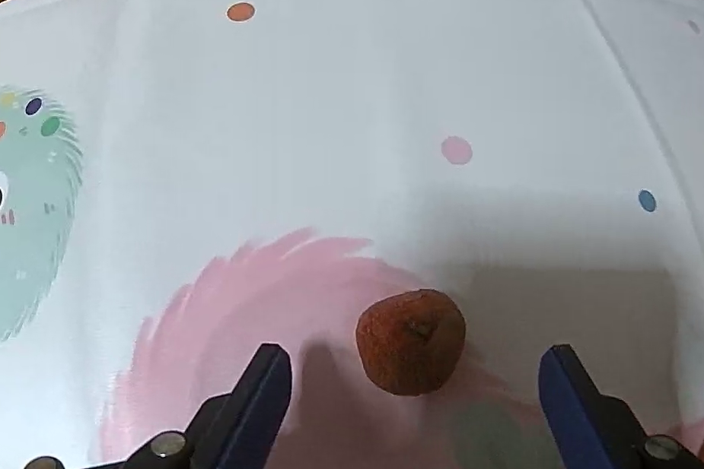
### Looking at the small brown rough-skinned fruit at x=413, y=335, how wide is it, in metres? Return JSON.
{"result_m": 0.030}

